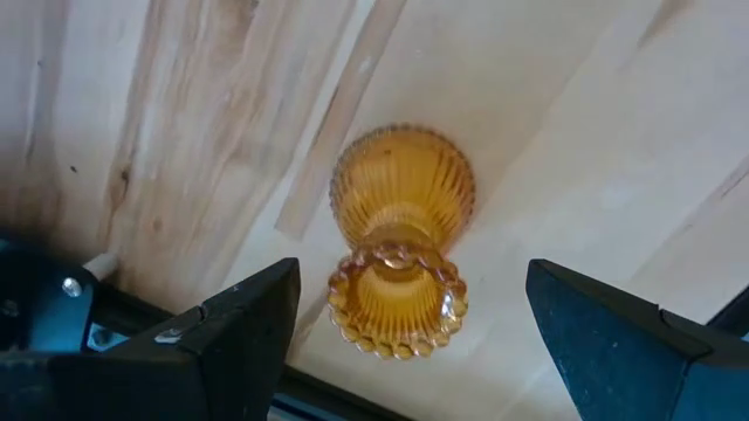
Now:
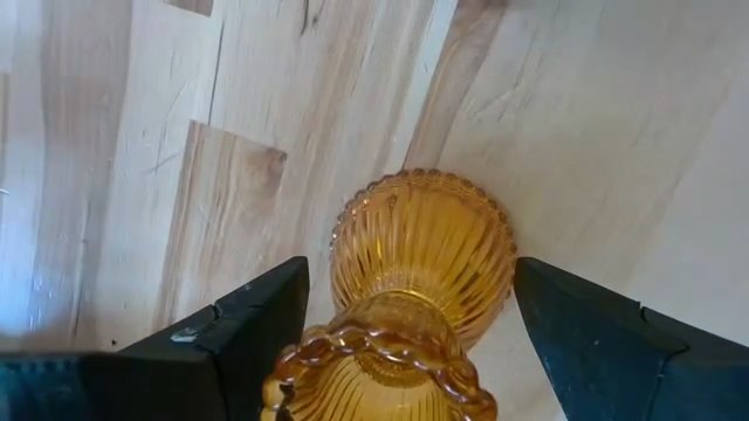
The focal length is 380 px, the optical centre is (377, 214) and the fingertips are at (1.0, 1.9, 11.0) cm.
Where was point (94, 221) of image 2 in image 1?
[51, 45]
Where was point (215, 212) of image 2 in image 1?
[184, 49]
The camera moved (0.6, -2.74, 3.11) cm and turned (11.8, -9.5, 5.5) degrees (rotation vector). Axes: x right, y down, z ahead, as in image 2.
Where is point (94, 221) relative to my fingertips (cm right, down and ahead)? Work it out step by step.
In image 1: (51, 45)
Lens distortion: small
Without the rotation = (51, 45) rotated by (-11.8, 9.5, -5.5) degrees = (153, 169)
Shift in x = 153 − 94 = 59 px
Pixels from centre = 153 − 377 = -224 px
Depth = (focal length × move right − pixels from centre × move ahead) / shift = (380 × 0.6 − (-224) × 3.11) / 59 = (228 − (-696.64)) / 59 = 924.64 / 59 = 15.7 cm
Right of the camera ≈ -11.9 cm
Down from the camera ≈ 0.3 cm
From the fingertips = (right, down, depth) − fingertips = (-11.9, 0.3, 15.7) − (1.0, 1.9, 11.0) = (-12.9, -1.6, 4.7) cm
Between the fingers? no
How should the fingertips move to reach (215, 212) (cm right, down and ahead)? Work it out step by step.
In image 1: (184, 49)
Lens distortion: small
Without the rotation = (184, 49) rotated by (-11.8, 9.5, -5.5) degrees = (257, 157)
Shift in y = 157 − 212 = -55 px
Pixels from centre = 157 − 214 = -57 px
Depth = (focal length × move down − pixels from centre × move ahead) / shift = (380 × (-2.74) − (-57) × 3.11) / (-55) = (-1041.2 − (-177.27)) / (-55) = -863.93 / (-55) = 15.7 cm
Right of the camera = (x − centre x) × depth / focal length = (215 − 377) × 15.7 / 380 = -6.7 cm
Down from the camera = (y − centre y) × depth / focal length = (212 − 214) × 15.7 / 380 = -0.1 cm
From the fingertips = (right, down, depth) − fingertips = (-6.7, -0.1, 15.7) − (1.0, 1.9, 11.0) = (-7.7, -2.0, 4.7) cm
Between the fingers? no
